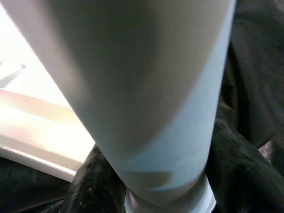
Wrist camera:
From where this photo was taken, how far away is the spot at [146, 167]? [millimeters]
54 millimeters.
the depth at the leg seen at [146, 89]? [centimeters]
4.8 centimeters.
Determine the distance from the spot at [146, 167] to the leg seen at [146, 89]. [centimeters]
2.4 centimeters.
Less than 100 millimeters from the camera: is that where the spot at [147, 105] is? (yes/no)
Yes.
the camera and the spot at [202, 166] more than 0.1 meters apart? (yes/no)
No.
